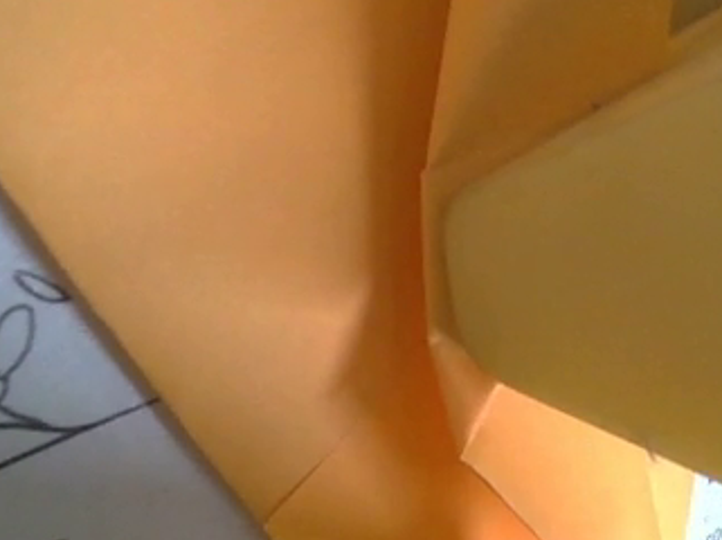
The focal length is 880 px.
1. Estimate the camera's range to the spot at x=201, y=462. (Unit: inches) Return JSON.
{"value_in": 2.8}
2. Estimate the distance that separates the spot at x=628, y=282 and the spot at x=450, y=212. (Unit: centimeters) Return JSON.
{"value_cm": 1.7}
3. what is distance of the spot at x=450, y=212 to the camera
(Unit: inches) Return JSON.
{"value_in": 2.8}
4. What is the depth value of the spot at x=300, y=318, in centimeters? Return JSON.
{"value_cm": 7.4}
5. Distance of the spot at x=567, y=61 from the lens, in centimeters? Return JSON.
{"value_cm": 7.6}
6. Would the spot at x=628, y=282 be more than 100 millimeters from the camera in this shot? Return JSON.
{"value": false}
